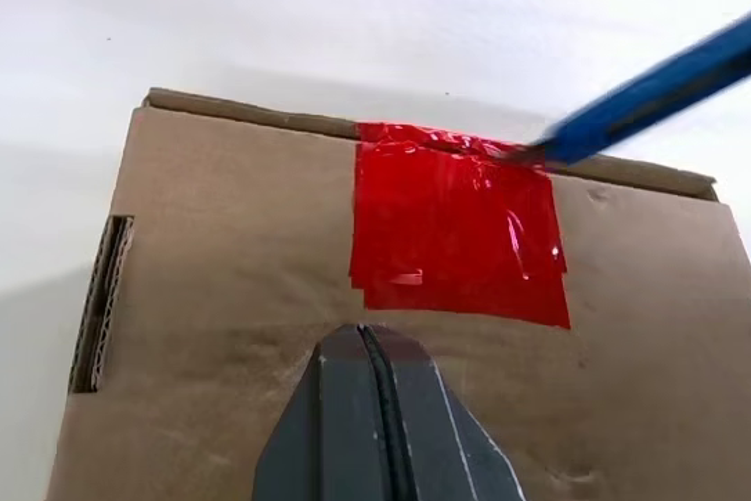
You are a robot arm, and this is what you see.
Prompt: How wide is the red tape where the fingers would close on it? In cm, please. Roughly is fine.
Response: Close to 5cm.

